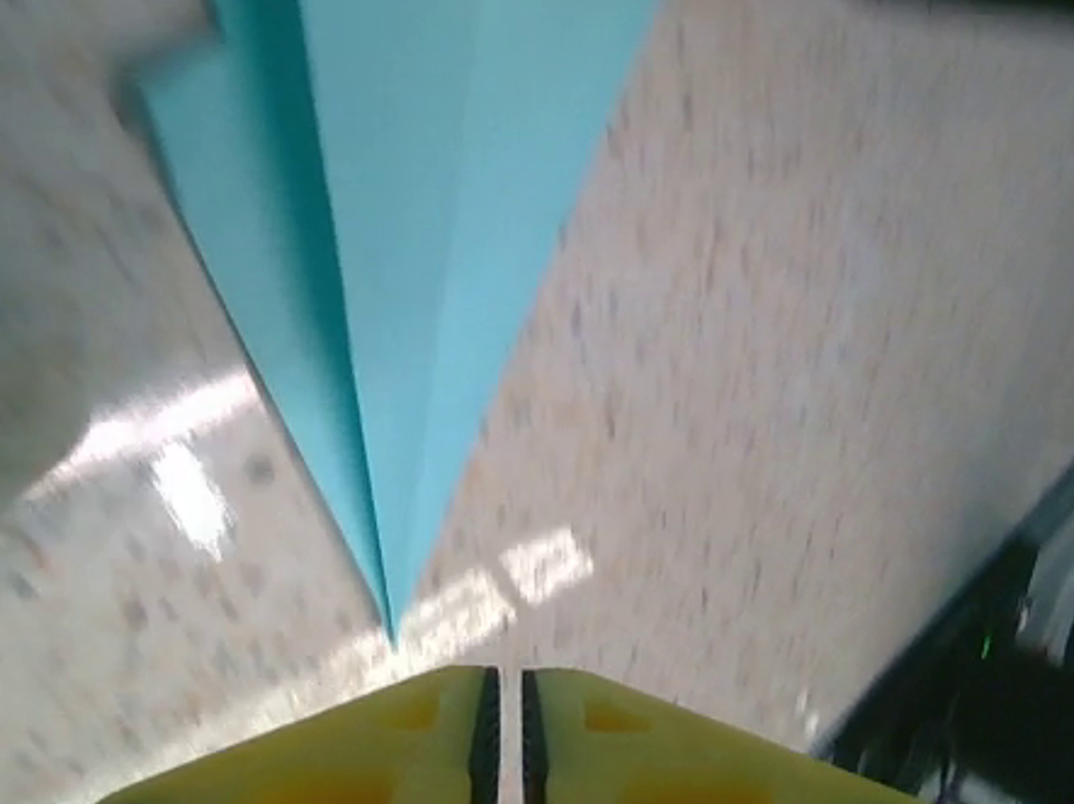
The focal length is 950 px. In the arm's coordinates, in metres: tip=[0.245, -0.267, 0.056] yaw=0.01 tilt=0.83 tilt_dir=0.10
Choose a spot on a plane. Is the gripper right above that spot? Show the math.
Plane: at (426, 98)
Where the gripper would land: (240, 526)
Error right in the image ≈ 0.035 m
Error up in the image ≈ 0.051 m
Image right, in the arm's axes = (cos(yaw), sin(yaw)) = (cos(0.01), sin(0.01)) = (1.000, 0.010)
Image up, in the arm's axes = (-sin(yaw), cos(yaw)) = (-0.010, 1.000)
Move = error right * image right + error up * image up = 0.035 * (1.000, 0.010) + 0.051 * (-0.010, 1.000) = (0.034, 0.051) m
New position = tip + move = (0.245, -0.267) + (0.034, 0.051) = (0.279, -0.216) m
Distance to move = sqrt(0.034^2 + 0.051^2) = 0.061 m
Lined up (within 0.02 m)? 0.061 >= 0.02, so no
